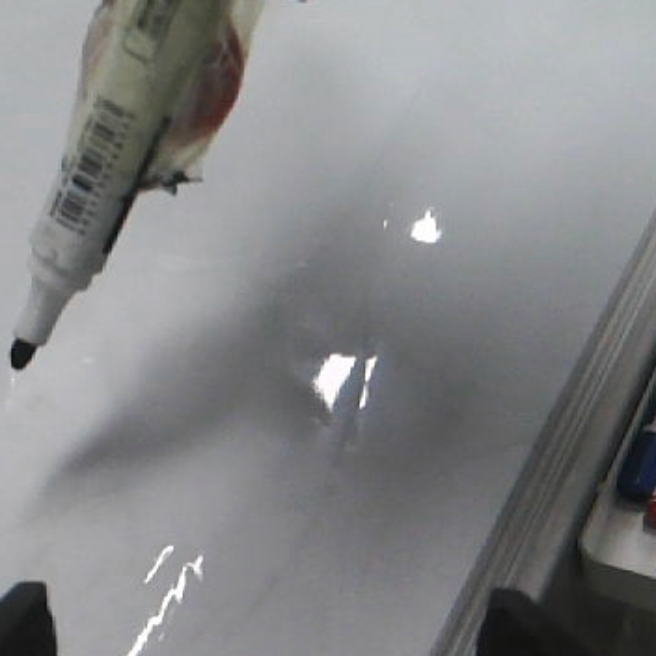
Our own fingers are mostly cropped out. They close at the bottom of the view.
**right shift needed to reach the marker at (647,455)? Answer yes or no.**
yes

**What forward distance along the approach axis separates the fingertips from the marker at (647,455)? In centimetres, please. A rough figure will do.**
30

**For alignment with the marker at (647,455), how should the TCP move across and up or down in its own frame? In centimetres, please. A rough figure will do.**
right: 18 and down: 11

